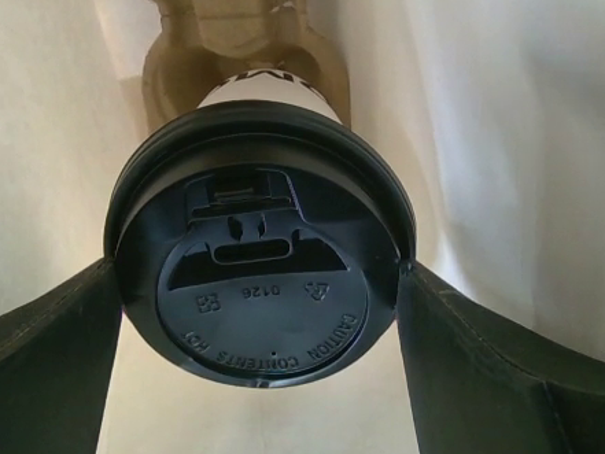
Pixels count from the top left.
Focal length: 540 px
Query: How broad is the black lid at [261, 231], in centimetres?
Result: 7.7cm.
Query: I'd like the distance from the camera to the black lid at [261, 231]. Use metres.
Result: 0.132m.
